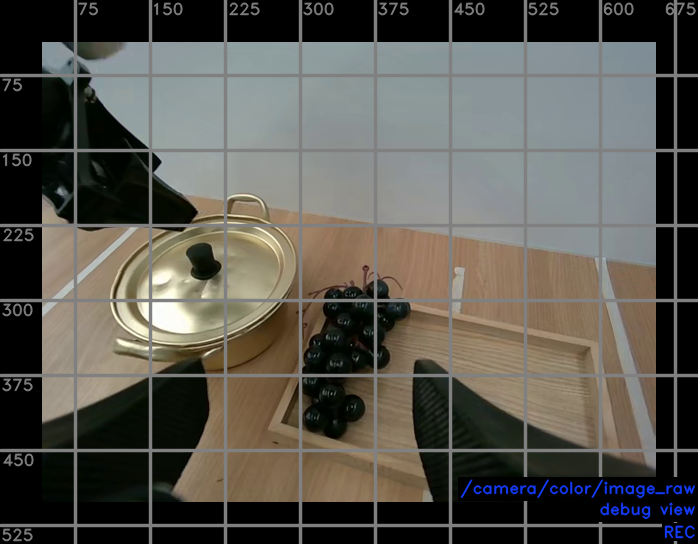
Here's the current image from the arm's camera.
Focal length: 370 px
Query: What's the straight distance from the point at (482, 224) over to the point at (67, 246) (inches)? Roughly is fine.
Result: approximately 21 inches
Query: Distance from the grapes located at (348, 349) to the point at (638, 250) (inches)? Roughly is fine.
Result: approximately 14 inches
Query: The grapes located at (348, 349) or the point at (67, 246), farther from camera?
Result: the point at (67, 246)
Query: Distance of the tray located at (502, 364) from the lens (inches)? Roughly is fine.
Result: approximately 13 inches
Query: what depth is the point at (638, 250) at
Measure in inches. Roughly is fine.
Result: approximately 17 inches
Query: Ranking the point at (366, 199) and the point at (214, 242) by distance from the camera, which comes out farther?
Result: the point at (366, 199)
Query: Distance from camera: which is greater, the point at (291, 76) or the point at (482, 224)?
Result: the point at (482, 224)
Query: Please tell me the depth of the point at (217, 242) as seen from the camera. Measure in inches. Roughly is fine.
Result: approximately 15 inches
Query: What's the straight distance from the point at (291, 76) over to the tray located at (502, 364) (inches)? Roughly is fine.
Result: approximately 14 inches
